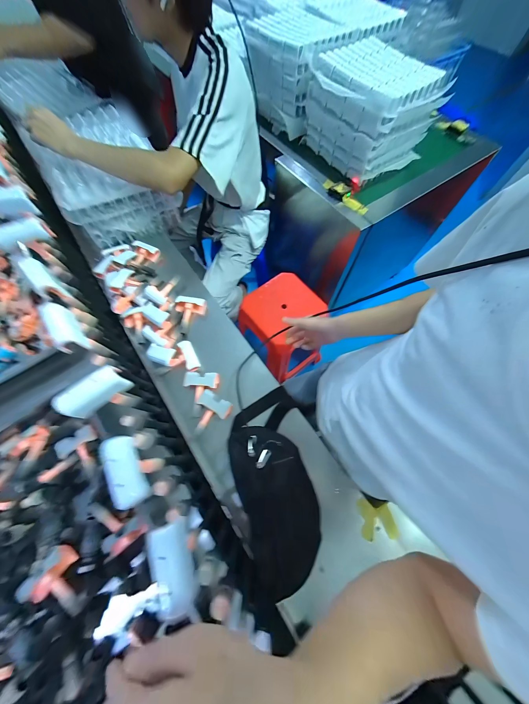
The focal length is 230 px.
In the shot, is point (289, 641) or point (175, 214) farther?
point (175, 214)

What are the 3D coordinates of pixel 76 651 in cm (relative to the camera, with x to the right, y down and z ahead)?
(-31.7, 50.4, 38.7)

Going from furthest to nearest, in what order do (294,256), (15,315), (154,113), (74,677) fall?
(294,256) > (154,113) > (15,315) > (74,677)

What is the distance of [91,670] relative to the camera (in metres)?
0.385

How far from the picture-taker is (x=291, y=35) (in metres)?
0.825

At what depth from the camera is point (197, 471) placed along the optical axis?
1.565 ft

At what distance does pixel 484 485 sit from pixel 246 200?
109.2cm

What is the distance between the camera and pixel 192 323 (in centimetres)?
63.0

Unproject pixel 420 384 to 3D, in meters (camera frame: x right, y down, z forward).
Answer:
(0.180, 0.037, 0.265)

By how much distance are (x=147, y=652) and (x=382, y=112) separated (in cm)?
119.4

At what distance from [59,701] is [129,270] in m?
0.834

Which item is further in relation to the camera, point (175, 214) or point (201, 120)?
point (175, 214)

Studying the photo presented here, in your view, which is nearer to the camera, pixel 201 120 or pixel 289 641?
pixel 289 641

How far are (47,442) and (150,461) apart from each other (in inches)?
13.65

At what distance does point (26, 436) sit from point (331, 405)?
67.0 centimetres

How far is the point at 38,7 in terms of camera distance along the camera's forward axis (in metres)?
0.740

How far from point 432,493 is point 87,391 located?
426mm

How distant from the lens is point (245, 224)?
98.0 centimetres

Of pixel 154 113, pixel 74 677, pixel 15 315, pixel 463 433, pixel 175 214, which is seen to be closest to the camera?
pixel 463 433

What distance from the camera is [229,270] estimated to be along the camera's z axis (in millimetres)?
1004

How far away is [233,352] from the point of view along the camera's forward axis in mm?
636

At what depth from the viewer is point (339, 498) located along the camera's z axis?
47.8cm

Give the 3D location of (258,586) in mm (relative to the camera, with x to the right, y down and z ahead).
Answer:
(-11, 402, 394)
